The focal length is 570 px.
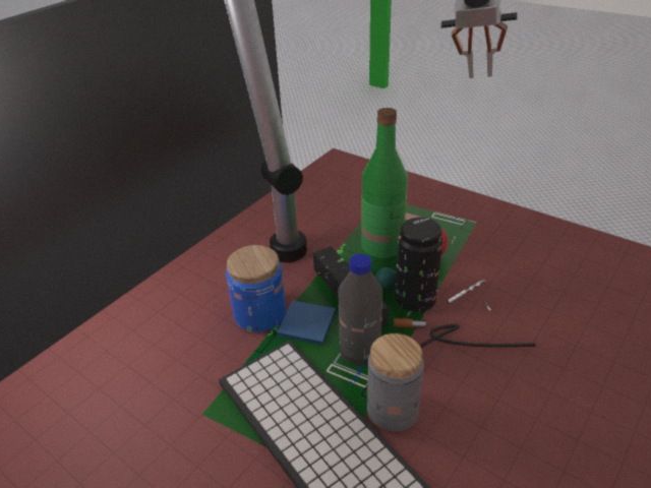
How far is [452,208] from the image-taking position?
1.199 m

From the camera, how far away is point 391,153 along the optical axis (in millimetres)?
914

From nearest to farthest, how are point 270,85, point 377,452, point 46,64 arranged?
point 377,452 < point 270,85 < point 46,64

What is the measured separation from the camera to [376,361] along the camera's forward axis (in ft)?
2.360

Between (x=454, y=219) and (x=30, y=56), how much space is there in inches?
32.60

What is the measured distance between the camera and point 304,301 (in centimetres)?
99.2

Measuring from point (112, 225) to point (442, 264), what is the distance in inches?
26.34

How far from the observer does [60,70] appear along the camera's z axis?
0.955 metres

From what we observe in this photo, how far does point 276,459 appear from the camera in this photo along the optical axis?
747mm

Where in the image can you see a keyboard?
(313, 425)

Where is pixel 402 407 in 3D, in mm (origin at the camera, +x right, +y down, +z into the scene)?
(100, 212, 745)

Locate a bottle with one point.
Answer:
(383, 196)

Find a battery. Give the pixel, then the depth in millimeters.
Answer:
(409,323), 926 millimeters

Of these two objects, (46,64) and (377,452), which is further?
(46,64)

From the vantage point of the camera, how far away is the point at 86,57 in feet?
3.237

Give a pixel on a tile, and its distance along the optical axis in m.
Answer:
[306,322], 0.938 m

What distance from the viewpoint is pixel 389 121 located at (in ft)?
2.888

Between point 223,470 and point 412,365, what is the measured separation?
285 millimetres

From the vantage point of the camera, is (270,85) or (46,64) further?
(46,64)

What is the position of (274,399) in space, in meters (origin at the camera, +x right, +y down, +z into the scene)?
(-0.074, 0.223, 0.814)

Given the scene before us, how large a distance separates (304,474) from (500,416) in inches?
11.23
